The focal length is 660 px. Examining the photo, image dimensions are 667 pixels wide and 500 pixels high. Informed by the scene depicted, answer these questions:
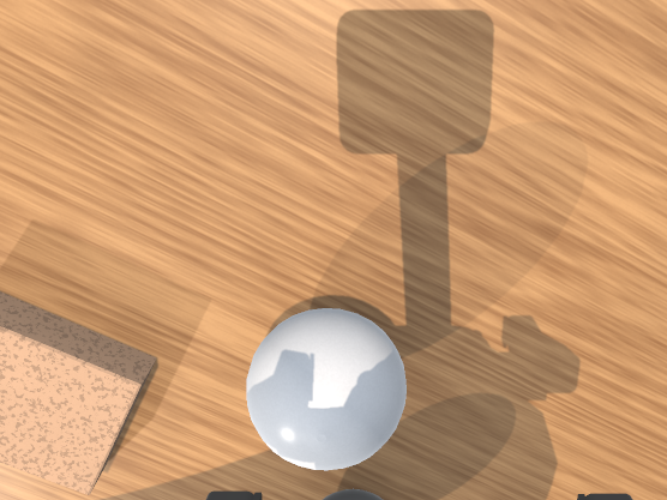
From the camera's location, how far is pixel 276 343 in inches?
8.74

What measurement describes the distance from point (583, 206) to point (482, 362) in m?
0.074

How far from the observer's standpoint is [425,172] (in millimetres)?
233

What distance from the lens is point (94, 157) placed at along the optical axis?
9.40 inches

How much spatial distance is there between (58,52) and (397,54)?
111 millimetres

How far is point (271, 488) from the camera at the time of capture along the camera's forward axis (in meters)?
0.291

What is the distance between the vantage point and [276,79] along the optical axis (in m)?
0.225

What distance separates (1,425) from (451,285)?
0.584ft

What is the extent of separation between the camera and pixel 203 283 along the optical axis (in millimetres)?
255

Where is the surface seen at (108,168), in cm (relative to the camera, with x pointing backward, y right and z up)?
(-24.0, -7.9, 2.9)

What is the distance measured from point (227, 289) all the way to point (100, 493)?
117 millimetres

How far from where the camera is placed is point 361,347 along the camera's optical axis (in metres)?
0.217

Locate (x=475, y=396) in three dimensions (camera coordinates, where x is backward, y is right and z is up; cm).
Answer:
(-26.8, 5.9, -6.0)

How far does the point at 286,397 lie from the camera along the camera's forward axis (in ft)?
0.692

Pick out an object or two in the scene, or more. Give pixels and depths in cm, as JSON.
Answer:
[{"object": "ball", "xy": [326, 389], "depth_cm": 20.8}, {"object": "box", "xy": [34, 390], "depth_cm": 25.2}]
